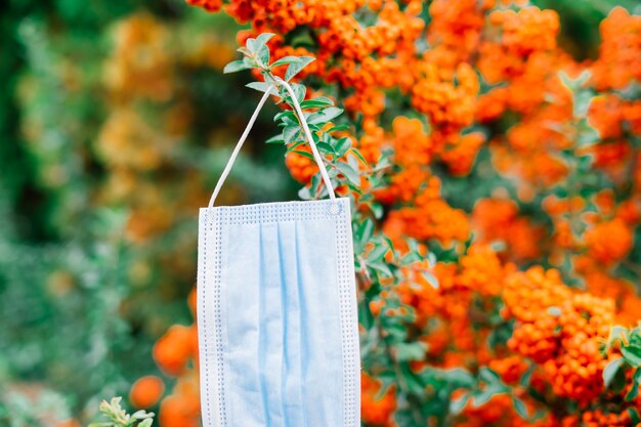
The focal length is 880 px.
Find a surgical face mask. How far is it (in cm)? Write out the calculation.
Location: (276, 311)
Endpoints: (267, 93), (283, 425)
Size in the image = sqrt((283 - 267)^2 + (425 - 93)^2) = 332 px
True size: about 20.5 cm
Depth = focal length * true size / size in the image = 880 * 20.5 / 332 = 54.3 cm
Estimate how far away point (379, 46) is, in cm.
62.1
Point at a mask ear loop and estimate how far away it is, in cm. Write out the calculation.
Location: (250, 128)
Endpoints: (209, 199), (308, 126)
Size in the image = sqrt((308 - 209)^2 + (199 - 126)^2) = 123 px
True size: about 7.3 cm
Depth = focal length * true size / size in the image = 880 * 7.3 / 123 = 52.2 cm
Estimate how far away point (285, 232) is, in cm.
54.5
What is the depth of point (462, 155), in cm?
73.6
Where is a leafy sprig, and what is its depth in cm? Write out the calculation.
Location: (312, 115)
Endpoints: (249, 39), (355, 190)
Size in the image = sqrt((355 - 249)^2 + (190 - 39)^2) = 184 px
True size: about 11.9 cm
Depth = focal length * true size / size in the image = 880 * 11.9 / 184 = 56.9 cm
